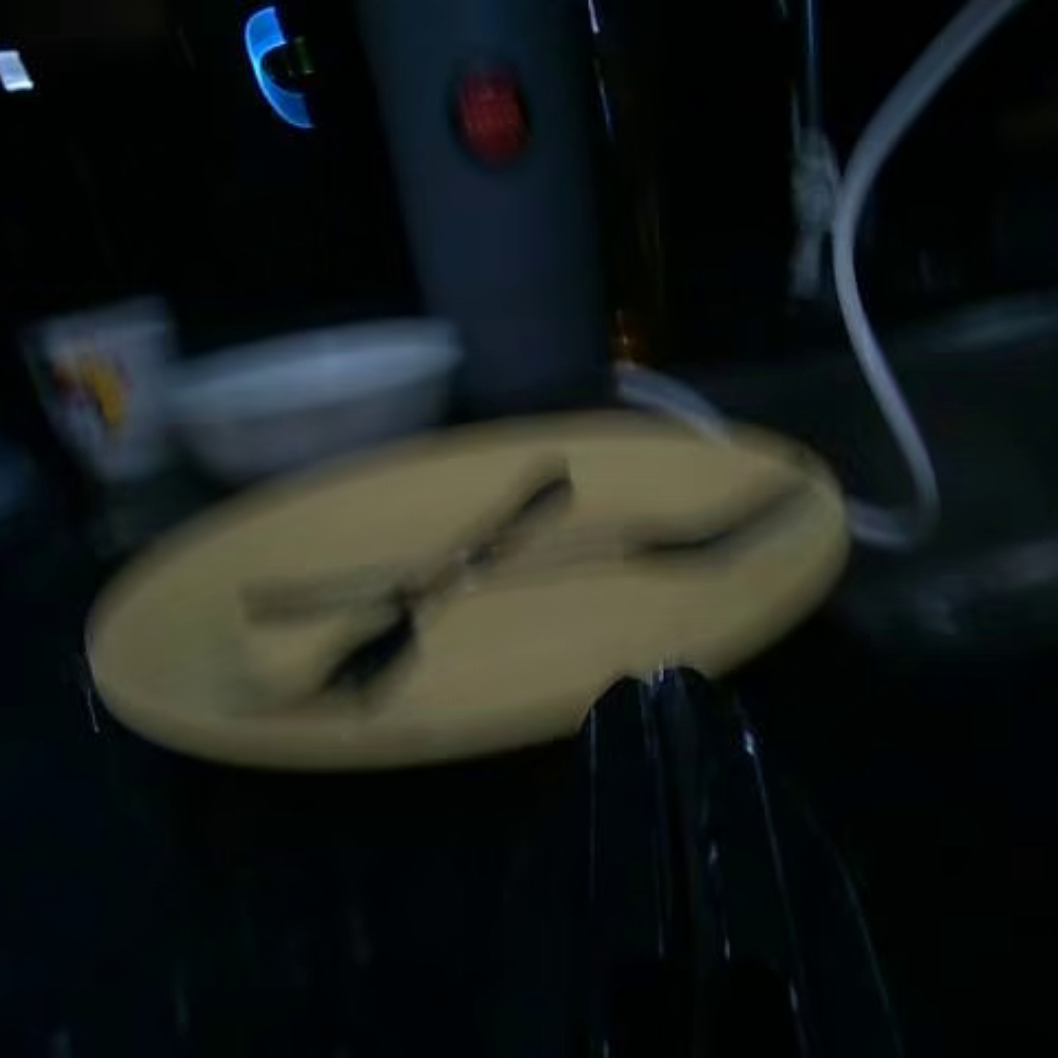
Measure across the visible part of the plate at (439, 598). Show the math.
Physical size: about 19.1 cm
Endpoints: (93, 677), (843, 506)
Size in the image = sqrt((843 - 93)^2 + (677 - 506)^2) = 769 px
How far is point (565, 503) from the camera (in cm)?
32.1
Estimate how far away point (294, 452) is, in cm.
40.9
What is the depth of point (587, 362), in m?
0.541
